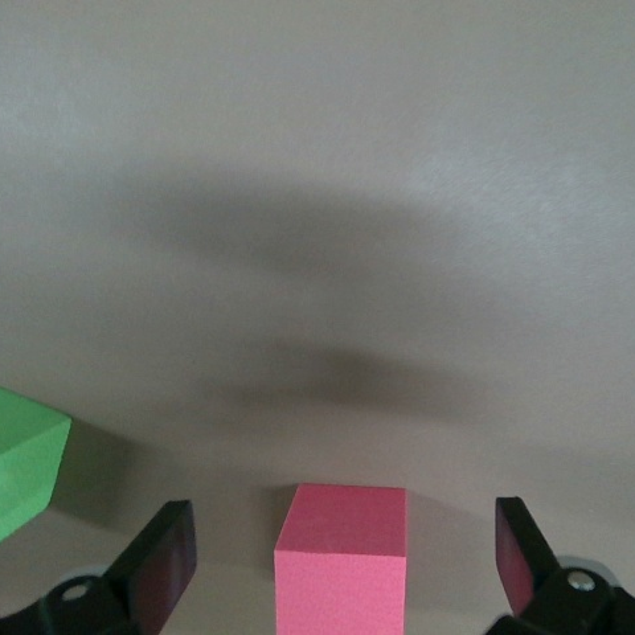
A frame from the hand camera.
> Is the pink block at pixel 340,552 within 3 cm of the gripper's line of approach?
nope
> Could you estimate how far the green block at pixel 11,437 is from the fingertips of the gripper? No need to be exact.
approx. 0.19 m
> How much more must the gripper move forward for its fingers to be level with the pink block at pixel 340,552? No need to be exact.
approx. 0.06 m
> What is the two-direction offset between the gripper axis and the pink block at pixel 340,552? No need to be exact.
0.01 m to the left, 0.05 m down
